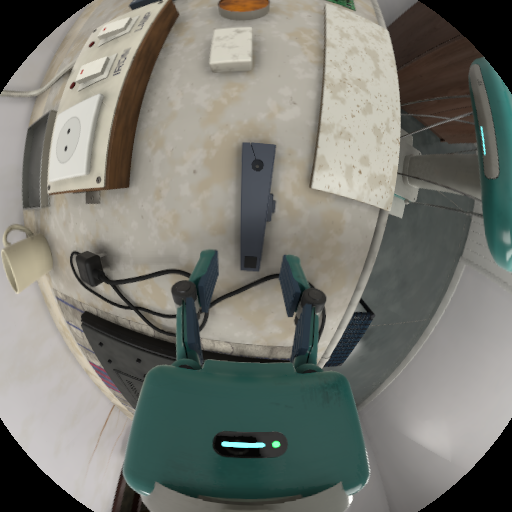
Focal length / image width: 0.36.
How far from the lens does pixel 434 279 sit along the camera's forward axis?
1.106m

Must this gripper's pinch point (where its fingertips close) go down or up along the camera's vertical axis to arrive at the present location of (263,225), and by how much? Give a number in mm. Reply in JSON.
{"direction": "up", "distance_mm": 41}

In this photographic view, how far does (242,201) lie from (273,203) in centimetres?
2.9

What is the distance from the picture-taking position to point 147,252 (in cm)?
18.1

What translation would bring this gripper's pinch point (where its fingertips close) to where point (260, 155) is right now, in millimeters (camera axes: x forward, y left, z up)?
(3, -9, 99)

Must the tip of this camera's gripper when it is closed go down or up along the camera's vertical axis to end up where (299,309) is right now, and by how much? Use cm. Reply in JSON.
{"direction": "down", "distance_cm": 1.9}

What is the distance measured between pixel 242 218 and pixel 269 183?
0.039 meters

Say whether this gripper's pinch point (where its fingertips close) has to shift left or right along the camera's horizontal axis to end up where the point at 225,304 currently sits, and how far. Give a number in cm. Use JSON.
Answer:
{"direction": "left", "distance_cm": 3.1}

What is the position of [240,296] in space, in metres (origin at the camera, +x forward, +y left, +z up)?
(0.202, 0.017, -0.046)

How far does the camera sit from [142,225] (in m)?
0.170

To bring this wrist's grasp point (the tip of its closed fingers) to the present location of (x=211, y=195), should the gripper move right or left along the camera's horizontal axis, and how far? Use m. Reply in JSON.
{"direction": "left", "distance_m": 0.037}

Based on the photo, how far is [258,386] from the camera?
0.045 m

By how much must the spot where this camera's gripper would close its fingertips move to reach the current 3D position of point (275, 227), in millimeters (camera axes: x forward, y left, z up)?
(39, -24, 41)

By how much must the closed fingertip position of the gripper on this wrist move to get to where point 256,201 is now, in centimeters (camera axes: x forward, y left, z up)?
(1.8, -0.5, 6.1)

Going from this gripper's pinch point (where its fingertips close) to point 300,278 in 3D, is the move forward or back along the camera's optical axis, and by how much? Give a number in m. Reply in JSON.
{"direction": "back", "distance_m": 0.021}

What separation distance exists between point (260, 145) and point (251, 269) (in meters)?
0.116

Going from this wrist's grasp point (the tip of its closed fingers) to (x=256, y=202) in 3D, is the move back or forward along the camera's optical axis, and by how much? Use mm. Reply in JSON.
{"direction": "forward", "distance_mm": 19}

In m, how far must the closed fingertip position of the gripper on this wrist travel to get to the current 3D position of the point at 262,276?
0.059

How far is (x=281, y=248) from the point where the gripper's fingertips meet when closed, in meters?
0.059

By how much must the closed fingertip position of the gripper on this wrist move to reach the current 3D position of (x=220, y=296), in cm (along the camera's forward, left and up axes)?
(6.4, 3.5, -3.2)
